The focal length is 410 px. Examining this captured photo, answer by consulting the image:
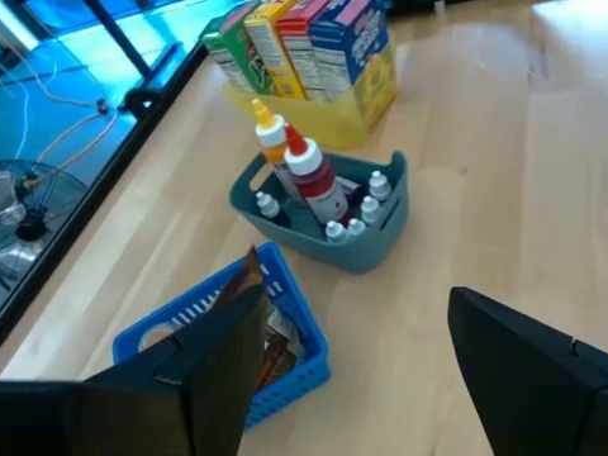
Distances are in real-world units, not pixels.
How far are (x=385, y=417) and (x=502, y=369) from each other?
0.731 feet

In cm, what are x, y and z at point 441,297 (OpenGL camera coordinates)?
(10.6, -5.3, -31.2)

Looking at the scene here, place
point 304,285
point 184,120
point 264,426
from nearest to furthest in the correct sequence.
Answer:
1. point 264,426
2. point 304,285
3. point 184,120

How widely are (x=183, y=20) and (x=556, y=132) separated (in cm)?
384.7

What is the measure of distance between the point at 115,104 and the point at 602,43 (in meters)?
3.191

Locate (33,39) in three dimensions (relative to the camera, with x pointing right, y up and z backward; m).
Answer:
(-2.653, 1.847, -4.111)

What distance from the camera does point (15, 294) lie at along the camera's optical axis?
49.6 cm

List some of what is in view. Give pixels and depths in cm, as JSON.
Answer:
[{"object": "orange-bodied bottle", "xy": [274, 137], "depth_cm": 35.8}, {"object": "red-bodied bottle", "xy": [314, 181], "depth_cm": 33.3}]

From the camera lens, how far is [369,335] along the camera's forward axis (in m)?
0.316

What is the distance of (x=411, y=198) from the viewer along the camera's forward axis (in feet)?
1.251

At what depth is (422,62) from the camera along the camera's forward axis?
50.2cm

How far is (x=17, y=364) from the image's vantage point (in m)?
0.446

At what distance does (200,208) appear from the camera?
491mm

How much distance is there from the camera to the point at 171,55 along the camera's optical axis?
326.3cm

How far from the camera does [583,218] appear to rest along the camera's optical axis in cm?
30.6

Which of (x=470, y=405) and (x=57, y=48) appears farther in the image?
(x=57, y=48)

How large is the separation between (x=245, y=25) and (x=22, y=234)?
5.329 feet

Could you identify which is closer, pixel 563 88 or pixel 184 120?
pixel 563 88
